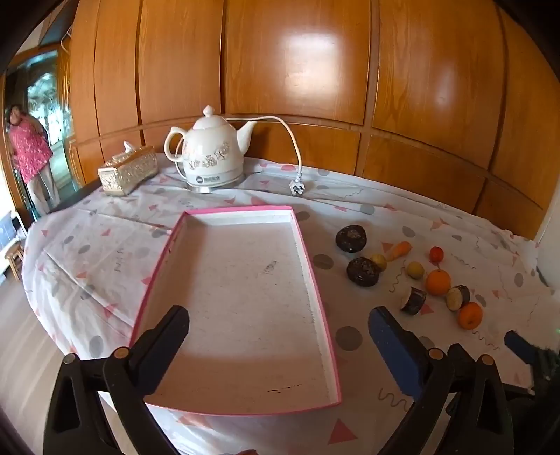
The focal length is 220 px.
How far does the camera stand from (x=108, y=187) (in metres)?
0.46

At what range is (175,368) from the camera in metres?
0.17

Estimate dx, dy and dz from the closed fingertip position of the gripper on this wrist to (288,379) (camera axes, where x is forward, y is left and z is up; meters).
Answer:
(0.043, -0.010, -0.093)

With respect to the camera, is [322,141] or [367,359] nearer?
[367,359]

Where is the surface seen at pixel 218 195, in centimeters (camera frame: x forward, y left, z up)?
(44.5, 12.9, 10.5)

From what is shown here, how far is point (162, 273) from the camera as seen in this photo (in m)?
0.25

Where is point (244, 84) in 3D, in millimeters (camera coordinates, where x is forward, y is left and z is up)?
(444, 87, 415)

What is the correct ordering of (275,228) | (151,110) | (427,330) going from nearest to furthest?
(427,330) < (275,228) < (151,110)

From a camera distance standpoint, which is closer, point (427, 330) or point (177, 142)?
point (427, 330)

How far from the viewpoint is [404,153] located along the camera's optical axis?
43.5cm

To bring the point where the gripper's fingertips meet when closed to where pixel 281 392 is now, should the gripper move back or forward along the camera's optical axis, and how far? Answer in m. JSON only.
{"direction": "forward", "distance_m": 0.032}

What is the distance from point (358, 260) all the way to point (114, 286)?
1.155ft

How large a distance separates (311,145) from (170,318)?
0.52 meters

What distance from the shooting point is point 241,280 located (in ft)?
0.88

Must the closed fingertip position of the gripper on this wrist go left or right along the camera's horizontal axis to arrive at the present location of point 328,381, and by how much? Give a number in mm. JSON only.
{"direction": "right", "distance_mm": 47}

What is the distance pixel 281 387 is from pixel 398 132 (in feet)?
1.80

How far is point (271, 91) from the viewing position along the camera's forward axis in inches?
17.35

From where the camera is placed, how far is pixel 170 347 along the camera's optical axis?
0.08 m

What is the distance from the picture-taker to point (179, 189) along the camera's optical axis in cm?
46.7

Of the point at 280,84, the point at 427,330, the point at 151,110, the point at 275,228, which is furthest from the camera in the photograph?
the point at 151,110

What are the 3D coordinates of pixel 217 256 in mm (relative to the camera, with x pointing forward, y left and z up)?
(298, 86, -19)

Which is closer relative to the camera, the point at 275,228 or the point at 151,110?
the point at 275,228

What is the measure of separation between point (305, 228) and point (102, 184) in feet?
1.94

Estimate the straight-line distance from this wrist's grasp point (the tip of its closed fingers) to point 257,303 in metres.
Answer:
0.12

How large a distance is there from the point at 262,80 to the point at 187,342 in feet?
1.87

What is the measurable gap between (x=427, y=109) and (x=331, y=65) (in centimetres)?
25.1

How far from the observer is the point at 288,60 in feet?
1.24
